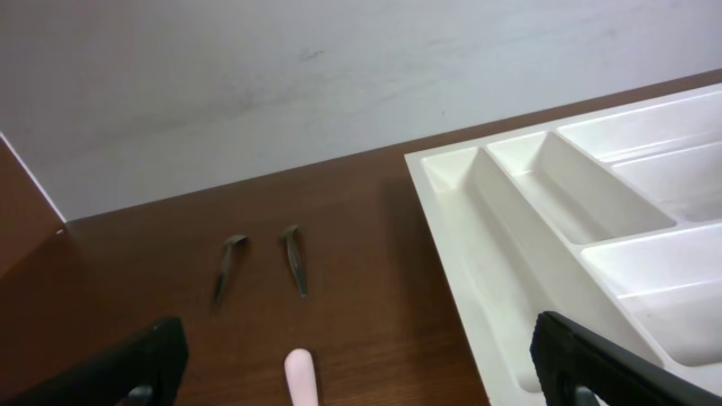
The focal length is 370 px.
Q: The gripper tips — how far from the slim metal utensil near x=295, y=257 in centimetres?
A: 32.5
